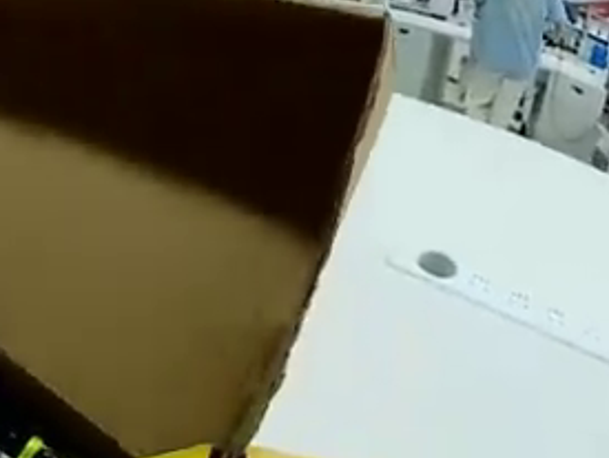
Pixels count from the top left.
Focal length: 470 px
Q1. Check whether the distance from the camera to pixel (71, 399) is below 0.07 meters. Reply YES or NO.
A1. NO

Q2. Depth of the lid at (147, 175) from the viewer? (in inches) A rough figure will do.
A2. About 7 inches.

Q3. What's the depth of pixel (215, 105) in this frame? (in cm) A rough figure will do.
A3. Looks like 17 centimeters.

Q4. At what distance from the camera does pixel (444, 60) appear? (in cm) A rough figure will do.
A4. It's about 312 centimeters away.

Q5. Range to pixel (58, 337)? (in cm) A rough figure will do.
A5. Close to 16 centimeters.

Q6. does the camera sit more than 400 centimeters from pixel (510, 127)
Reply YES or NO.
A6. NO

